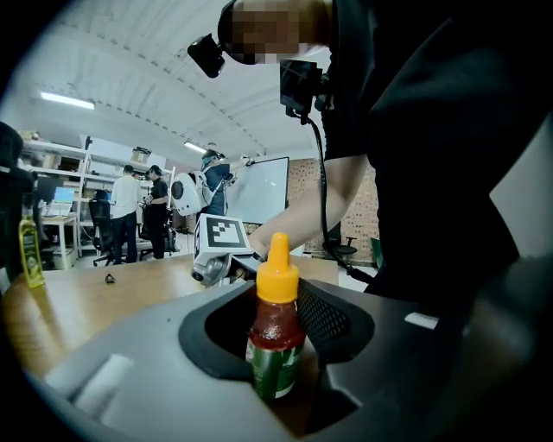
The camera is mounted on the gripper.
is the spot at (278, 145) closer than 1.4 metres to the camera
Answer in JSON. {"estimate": false}
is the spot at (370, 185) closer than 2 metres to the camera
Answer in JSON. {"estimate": false}
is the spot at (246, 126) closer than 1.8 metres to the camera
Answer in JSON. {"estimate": false}
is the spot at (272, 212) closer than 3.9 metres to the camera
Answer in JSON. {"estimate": true}
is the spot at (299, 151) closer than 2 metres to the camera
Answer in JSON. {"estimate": false}
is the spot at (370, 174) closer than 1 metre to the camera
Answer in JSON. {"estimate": false}
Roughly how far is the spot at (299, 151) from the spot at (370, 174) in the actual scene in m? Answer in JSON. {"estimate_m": 1.91}
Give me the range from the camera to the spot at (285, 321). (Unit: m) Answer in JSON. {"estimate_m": 0.08}
